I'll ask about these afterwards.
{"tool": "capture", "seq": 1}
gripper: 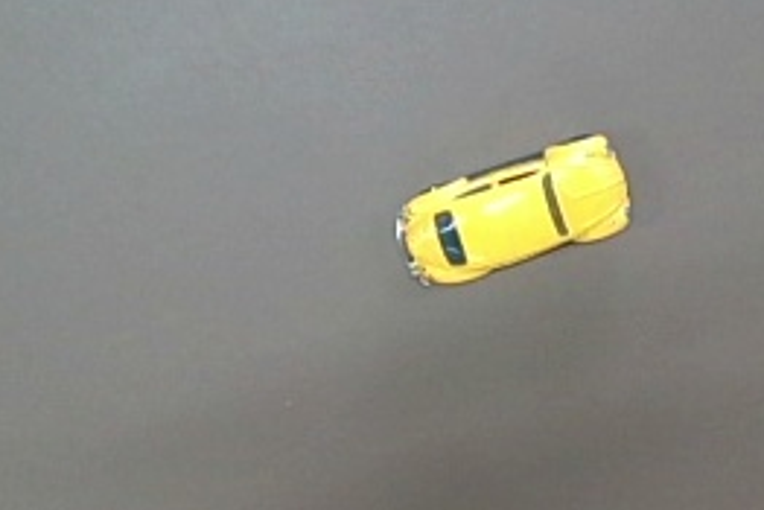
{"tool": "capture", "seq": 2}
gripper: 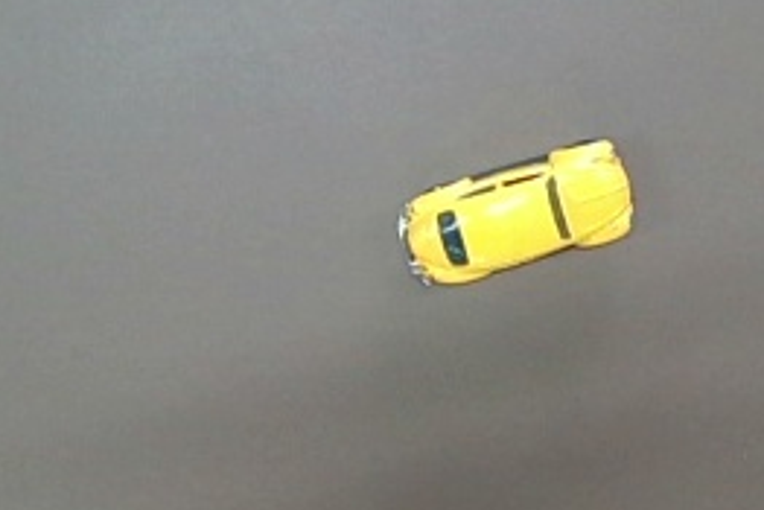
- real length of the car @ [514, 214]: 0.108m
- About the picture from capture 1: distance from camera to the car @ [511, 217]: 0.515m
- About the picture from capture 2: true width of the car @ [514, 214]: 0.043m
